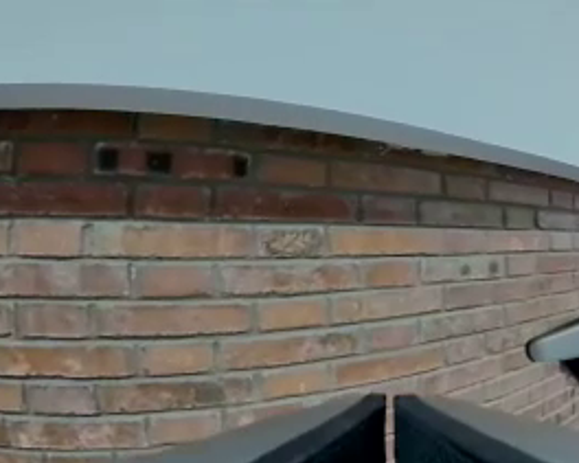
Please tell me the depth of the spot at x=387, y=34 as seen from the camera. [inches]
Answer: The estimated depth of the spot at x=387, y=34 from the camera is 16.8 inches.
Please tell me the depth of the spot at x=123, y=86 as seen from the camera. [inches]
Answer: The estimated depth of the spot at x=123, y=86 from the camera is 14.0 inches.
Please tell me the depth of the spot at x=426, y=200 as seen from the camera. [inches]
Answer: The estimated depth of the spot at x=426, y=200 from the camera is 23.5 inches.
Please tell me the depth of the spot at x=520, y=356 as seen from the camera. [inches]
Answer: The estimated depth of the spot at x=520, y=356 from the camera is 25.5 inches.
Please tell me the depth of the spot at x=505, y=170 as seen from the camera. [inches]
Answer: The estimated depth of the spot at x=505, y=170 from the camera is 25.6 inches.
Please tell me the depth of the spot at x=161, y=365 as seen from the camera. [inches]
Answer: The estimated depth of the spot at x=161, y=365 from the camera is 19.2 inches.
